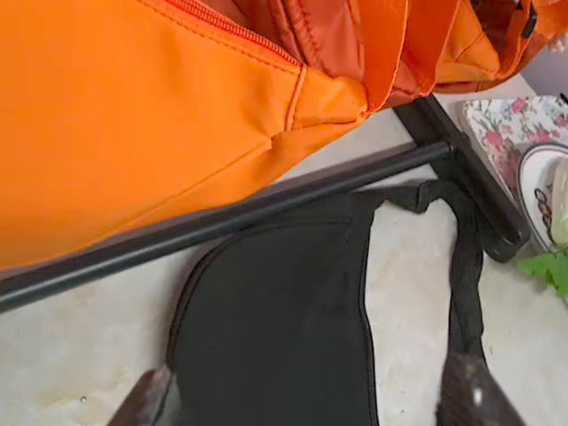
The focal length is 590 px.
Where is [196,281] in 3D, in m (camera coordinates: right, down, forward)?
(-0.064, 0.042, 0.462)

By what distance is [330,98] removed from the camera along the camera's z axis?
22.9 centimetres

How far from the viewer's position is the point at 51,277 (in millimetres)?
427

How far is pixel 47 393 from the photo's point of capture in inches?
15.74

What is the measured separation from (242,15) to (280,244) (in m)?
0.298

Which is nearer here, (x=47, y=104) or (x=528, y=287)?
(x=47, y=104)

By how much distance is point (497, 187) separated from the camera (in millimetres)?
616

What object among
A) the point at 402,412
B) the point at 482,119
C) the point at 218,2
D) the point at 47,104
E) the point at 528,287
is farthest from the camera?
the point at 482,119

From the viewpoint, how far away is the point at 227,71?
203 millimetres

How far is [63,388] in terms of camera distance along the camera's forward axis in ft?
1.328

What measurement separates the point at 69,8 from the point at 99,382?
291mm

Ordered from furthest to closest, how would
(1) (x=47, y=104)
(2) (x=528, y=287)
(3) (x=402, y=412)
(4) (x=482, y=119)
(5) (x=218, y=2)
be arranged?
(4) (x=482, y=119), (2) (x=528, y=287), (3) (x=402, y=412), (5) (x=218, y=2), (1) (x=47, y=104)

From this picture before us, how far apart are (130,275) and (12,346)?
8.4 cm

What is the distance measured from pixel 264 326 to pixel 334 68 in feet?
0.883

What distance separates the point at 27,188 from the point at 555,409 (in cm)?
49.3

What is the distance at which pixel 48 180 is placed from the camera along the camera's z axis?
195mm

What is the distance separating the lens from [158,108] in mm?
199

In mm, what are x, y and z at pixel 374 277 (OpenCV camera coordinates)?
(79, 46, 533)

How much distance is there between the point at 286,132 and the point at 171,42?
2.23 inches

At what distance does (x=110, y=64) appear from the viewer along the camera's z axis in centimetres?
18.5

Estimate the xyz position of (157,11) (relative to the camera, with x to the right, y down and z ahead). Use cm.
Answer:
(-4.1, -6.1, 18.3)

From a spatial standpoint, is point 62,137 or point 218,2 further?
point 218,2
